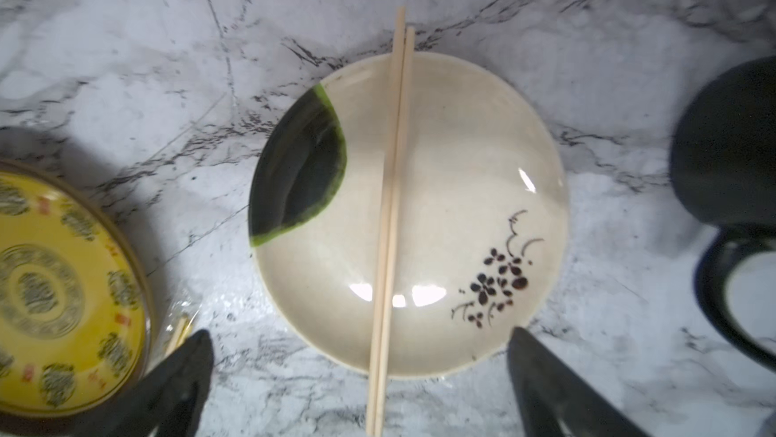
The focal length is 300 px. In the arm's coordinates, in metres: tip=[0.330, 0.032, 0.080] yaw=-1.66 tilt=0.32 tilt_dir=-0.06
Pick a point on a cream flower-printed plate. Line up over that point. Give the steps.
Cream flower-printed plate: pixel (483, 215)
Going straight down, the gripper lands at: (364, 259)
Error right in the picture ≈ 0.062 m
Error up in the picture ≈ 0.024 m
Picture right, in the arm's axes = (cos(yaw), sin(yaw)) = (cos(-1.66), sin(-1.66)) = (-0.089, -0.996)
Picture up, in the arm's axes = (-sin(yaw), cos(yaw)) = (0.996, -0.089)
Move = error right × picture right + error up × picture up = 0.062 × (-0.089, -0.996) + 0.024 × (0.996, -0.089) = (0.018, -0.064) m
Goal = tip + move = (0.330, 0.032) + (0.018, -0.064) = (0.348, -0.032) m
Distance to move = √(0.018² + (-0.064)²) = 0.066 m
Lined up before the move (within 0.02 m)? 0.066 ≥ 0.02, so no
